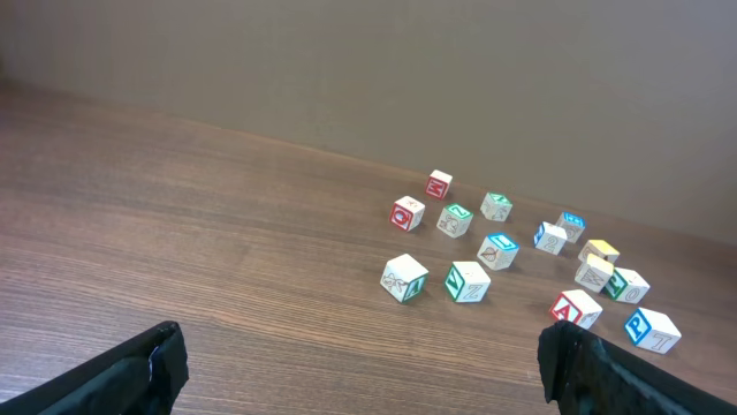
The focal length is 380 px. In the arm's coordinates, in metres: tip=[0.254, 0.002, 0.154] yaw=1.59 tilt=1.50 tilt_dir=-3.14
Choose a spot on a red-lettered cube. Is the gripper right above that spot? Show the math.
Red-lettered cube: at (408, 209)
Spot straight below the gripper: below the image
Offset right in the image: about 0.080 m
Offset up in the image: about 0.326 m
Image right, in the arm's axes = (cos(yaw), sin(yaw)) = (cos(1.59), sin(1.59)) = (-0.019, 1.000)
Image up, in the arm's axes = (-sin(yaw), cos(yaw)) = (-1.000, -0.019)
Move = offset right * image right + offset up * image up = 0.080 * (-0.019, 1.000) + 0.326 * (-1.000, -0.019) = (-0.328, 0.074) m
Target = tip + move = (0.254, 0.002) + (-0.328, 0.074) = (-0.074, 0.076) m
Length of the move = sqrt((-0.328)^2 + 0.074^2) = 0.336 m
Lined up (within 0.02 m)? 0.336 >= 0.02, so no
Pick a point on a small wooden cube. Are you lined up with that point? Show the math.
Small wooden cube: at (405, 272)
Spot straight below the gripper: below the image
Offset right in the image: about 0.068 m
Offset up in the image: about 0.206 m
Image right, in the arm's axes = (cos(yaw), sin(yaw)) = (cos(1.59), sin(1.59)) = (-0.019, 1.000)
Image up, in the arm's axes = (-sin(yaw), cos(yaw)) = (-1.000, -0.019)
Move = offset right * image right + offset up * image up = 0.068 * (-0.019, 1.000) + 0.206 * (-1.000, -0.019) = (-0.207, 0.064) m
Target = tip + move = (0.254, 0.002) + (-0.207, 0.064) = (0.047, 0.066) m
Length of the move = sqrt((-0.207)^2 + 0.064^2) = 0.217 m
Lined up (within 0.02 m)? 0.217 >= 0.02, so no
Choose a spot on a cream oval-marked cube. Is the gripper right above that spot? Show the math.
Cream oval-marked cube: at (653, 333)
Spot straight below the gripper: below the image
Offset right in the image: about 0.325 m
Offset up in the image: about 0.190 m
Image right, in the arm's axes = (cos(yaw), sin(yaw)) = (cos(1.59), sin(1.59)) = (-0.019, 1.000)
Image up, in the arm's axes = (-sin(yaw), cos(yaw)) = (-1.000, -0.019)
Move = offset right * image right + offset up * image up = 0.325 * (-0.019, 1.000) + 0.190 * (-1.000, -0.019) = (-0.196, 0.321) m
Target = tip + move = (0.254, 0.002) + (-0.196, 0.321) = (0.058, 0.323) m
Length of the move = sqrt((-0.196)^2 + 0.321^2) = 0.376 m
Lined up (within 0.02 m)? 0.376 >= 0.02, so no
